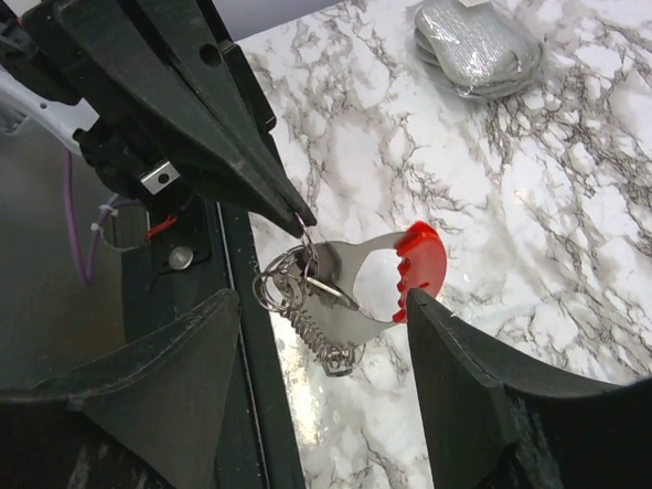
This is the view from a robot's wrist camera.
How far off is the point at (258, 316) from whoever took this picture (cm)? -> 45.8 cm
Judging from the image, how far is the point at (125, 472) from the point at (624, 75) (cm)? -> 60.2 cm
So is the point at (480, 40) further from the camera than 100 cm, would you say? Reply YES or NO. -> NO
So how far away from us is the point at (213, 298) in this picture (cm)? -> 13.5 cm
